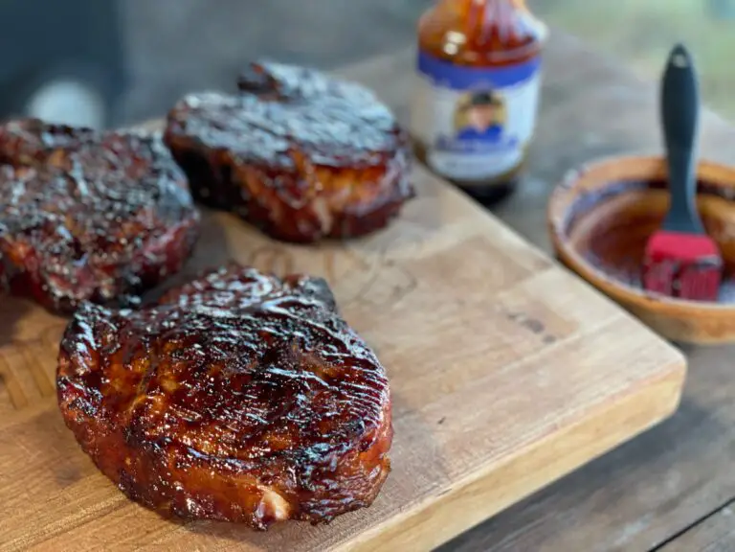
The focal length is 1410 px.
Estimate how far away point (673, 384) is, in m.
0.797
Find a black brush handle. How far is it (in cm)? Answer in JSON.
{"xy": [680, 140], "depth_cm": 90.6}
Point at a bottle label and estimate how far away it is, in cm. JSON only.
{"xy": [475, 116], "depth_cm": 92.6}
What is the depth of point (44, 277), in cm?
80.3
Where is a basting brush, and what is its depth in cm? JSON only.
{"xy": [681, 224], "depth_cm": 89.5}
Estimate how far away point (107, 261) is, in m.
0.807
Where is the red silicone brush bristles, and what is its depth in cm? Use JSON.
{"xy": [682, 265], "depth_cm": 88.3}
